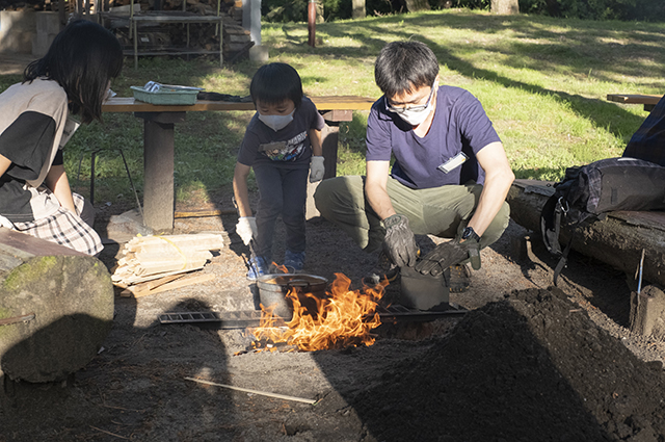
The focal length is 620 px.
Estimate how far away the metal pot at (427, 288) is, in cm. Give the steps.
Opposite edges: (400, 288), (449, 288)
Real size ~ 27.9 cm
Size in pixels = 449 - 400 = 49 px
Distance = focal length * real size / size in pixels = 620 * 27.9 / 49 = 353.0 cm
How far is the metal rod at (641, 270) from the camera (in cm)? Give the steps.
Opposite edges: (643, 248), (637, 297)
Real size ~ 28.4 cm
Size in pixels = sqrt((643 - 637)**2 + (297 - 248)**2) = 49 px
Distance = focal length * real size / size in pixels = 620 * 28.4 / 49 = 359.3 cm
